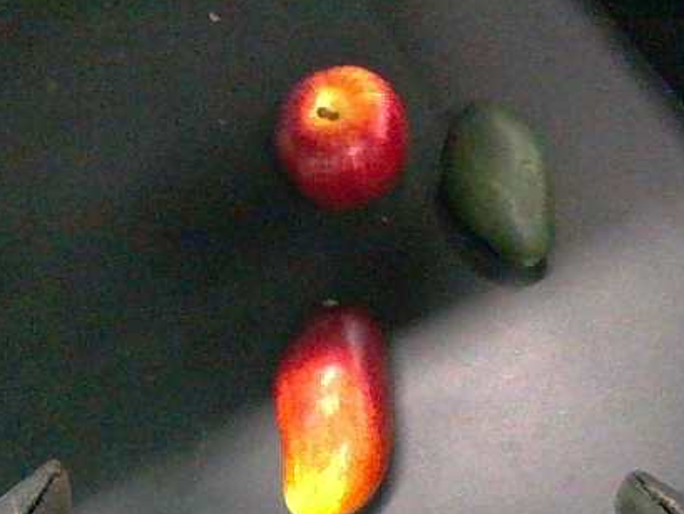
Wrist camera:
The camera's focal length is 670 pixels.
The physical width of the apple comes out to 7.5 centimetres.
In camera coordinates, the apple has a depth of 37.3 centimetres.
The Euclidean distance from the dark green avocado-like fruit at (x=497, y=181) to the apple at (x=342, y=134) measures 8.9 centimetres.
